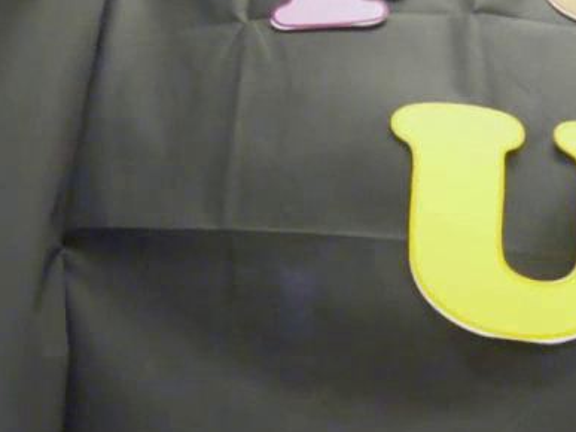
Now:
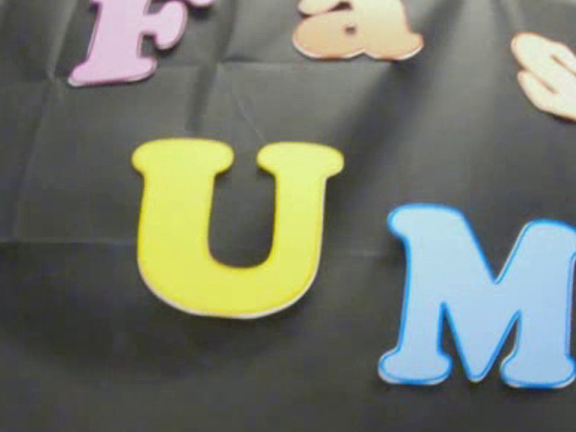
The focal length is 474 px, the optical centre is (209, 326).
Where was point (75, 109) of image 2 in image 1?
[286, 60]
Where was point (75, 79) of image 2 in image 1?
[280, 22]
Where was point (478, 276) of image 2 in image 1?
out of view
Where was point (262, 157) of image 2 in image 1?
[560, 136]
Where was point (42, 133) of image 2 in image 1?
[247, 88]
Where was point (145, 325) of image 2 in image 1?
[407, 346]
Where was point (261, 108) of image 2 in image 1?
[536, 75]
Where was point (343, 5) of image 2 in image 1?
out of view
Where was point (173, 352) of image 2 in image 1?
[442, 380]
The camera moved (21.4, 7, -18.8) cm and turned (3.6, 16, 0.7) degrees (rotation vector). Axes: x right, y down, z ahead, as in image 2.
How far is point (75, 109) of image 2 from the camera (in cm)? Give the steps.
Same point in image 1: (286, 60)
Lens distortion: too large to triangulate
Estimated depth ≈ 83.5 cm
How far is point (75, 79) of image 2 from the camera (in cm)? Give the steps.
Same point in image 1: (280, 22)
Lens distortion: too large to triangulate
Estimated depth ≈ 84.2 cm
